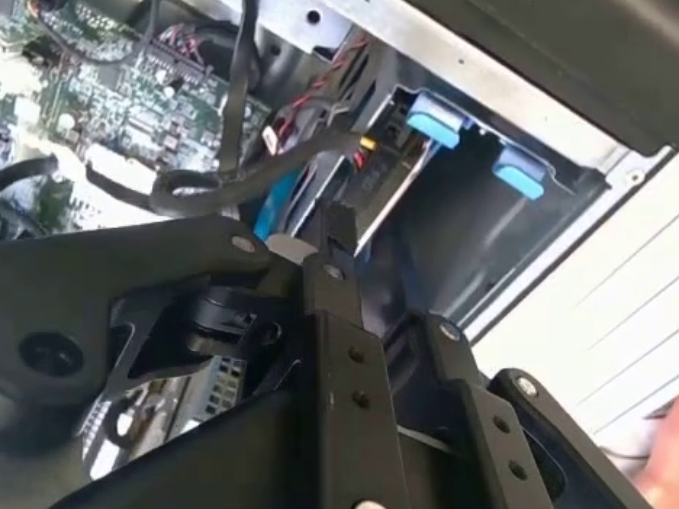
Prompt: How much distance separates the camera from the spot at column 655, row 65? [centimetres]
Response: 14.5 cm

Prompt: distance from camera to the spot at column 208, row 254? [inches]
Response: 3.9 in

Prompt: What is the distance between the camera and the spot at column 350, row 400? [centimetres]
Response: 8.0 cm

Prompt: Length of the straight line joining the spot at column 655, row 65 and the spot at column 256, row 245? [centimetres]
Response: 11.2 cm

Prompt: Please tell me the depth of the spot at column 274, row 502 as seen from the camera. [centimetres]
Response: 6.9 cm

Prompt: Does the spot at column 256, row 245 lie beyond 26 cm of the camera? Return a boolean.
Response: False

